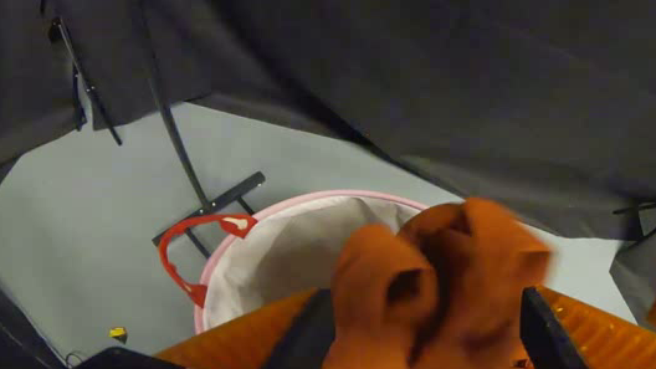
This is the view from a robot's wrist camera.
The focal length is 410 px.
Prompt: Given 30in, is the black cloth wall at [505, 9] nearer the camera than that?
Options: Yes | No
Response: Yes

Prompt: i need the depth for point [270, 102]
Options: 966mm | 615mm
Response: 966mm

